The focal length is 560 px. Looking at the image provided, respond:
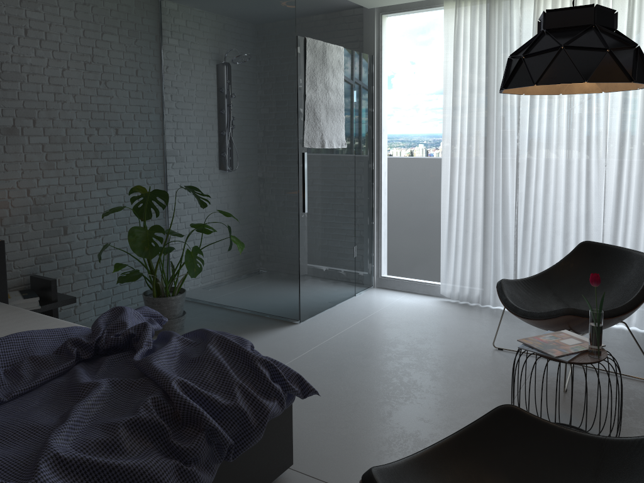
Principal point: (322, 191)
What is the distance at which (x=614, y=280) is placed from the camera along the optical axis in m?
3.41

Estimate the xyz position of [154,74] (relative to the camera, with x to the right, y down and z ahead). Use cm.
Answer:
(-140, -98, 464)

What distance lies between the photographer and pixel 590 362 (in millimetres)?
2304

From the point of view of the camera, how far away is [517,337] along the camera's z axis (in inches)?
150

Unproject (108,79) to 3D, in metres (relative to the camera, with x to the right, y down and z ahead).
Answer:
(-1.64, -0.86, 4.27)

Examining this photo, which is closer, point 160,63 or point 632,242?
point 632,242

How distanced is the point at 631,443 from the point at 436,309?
2882mm

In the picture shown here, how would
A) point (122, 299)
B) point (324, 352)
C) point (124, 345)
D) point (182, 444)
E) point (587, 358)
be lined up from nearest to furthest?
point (182, 444)
point (124, 345)
point (587, 358)
point (324, 352)
point (122, 299)

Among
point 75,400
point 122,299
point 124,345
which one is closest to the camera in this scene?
point 75,400

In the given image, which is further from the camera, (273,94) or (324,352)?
(273,94)

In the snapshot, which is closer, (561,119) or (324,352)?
(324,352)

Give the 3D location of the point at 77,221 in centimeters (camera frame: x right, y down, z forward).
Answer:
(-181, 22, 411)

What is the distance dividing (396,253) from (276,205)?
1.43 metres

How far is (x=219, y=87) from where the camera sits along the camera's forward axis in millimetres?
4373

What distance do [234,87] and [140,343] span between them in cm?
261

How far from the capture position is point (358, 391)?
3018 mm

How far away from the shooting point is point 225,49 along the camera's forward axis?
431 centimetres

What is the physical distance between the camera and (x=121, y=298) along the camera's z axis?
14.7 feet

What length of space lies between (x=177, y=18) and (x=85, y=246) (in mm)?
1966

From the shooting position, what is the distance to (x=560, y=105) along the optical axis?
4.08 m

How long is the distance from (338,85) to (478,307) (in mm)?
2118

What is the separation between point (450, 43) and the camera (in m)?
4.49

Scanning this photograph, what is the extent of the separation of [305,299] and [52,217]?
1.91 metres
